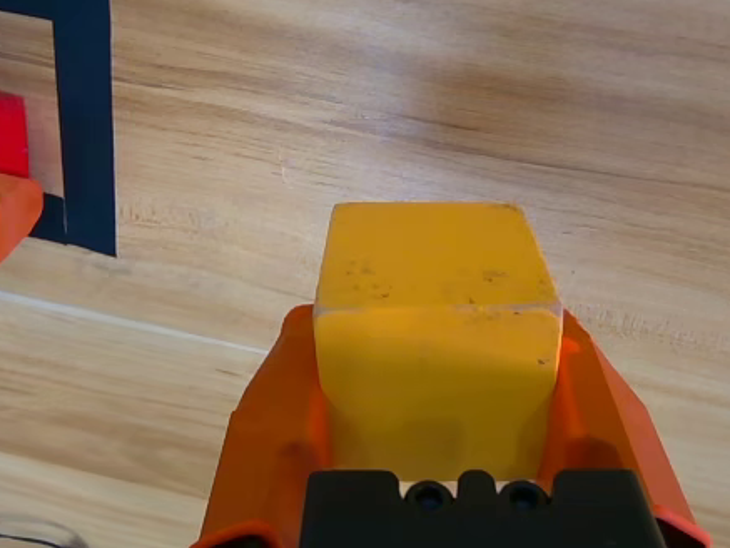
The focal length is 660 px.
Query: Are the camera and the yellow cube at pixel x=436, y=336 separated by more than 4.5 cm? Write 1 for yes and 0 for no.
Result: 1
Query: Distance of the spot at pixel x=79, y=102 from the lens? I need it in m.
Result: About 0.232 m.
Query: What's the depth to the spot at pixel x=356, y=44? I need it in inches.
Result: 8.1 in, roughly.
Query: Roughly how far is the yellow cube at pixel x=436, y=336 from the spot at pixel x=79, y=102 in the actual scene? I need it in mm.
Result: Around 178 mm, point to point.
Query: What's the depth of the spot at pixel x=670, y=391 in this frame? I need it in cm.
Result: Estimated at 24.0 cm.
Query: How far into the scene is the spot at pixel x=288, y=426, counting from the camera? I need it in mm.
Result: Estimated at 106 mm.
